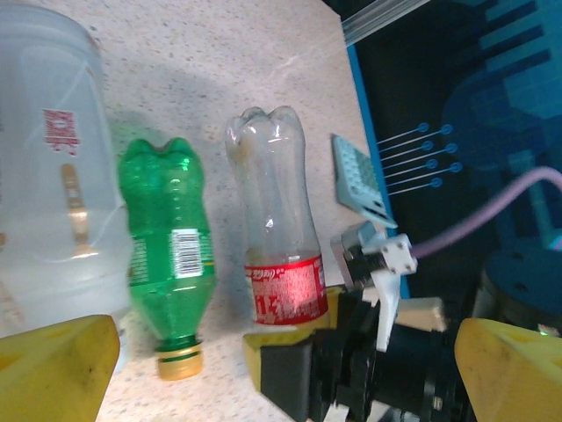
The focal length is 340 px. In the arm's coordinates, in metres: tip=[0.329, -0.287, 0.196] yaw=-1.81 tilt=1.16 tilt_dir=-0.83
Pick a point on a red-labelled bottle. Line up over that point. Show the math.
Red-labelled bottle: pixel (264, 142)
Where the gripper would land: (45, 341)
Gap right in the image ≈ 0.077 m
Gap up in the image ≈ 0.136 m
Image right, in the arm's axes = (cos(yaw), sin(yaw)) = (cos(-1.81), sin(-1.81)) = (-0.237, -0.972)
Image up, in the arm's axes = (-sin(yaw), cos(yaw)) = (0.972, -0.237)
Move = gap right × image right + gap up × image up = 0.077 × (-0.237, -0.972) + 0.136 × (0.972, -0.237) = (0.114, -0.107) m
Goal = tip + move = (0.329, -0.287) + (0.114, -0.107) = (0.443, -0.394) m
Distance to move = √(0.114² + (-0.107)²) = 0.156 m
Lined up to begin with (within 0.02 m)? 0.156 ≥ 0.02, so no
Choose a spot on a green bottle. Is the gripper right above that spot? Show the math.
Green bottle: pixel (161, 180)
Where the gripper would land: (45, 341)
Gap right in the image ≈ 0.028 m
Gap up in the image ≈ 0.100 m
Image right, in the arm's axes = (cos(yaw), sin(yaw)) = (cos(-1.81), sin(-1.81)) = (-0.237, -0.972)
Image up, in the arm's axes = (-sin(yaw), cos(yaw)) = (0.972, -0.237)
Move = gap right × image right + gap up × image up = 0.028 × (-0.237, -0.972) + 0.100 × (0.972, -0.237) = (0.091, -0.051) m
Goal = tip + move = (0.329, -0.287) + (0.091, -0.051) = (0.420, -0.338) m
Distance to move = √(0.091² + (-0.051)²) = 0.104 m
Lined up (within 0.02 m)? 0.104 ≥ 0.02, so no
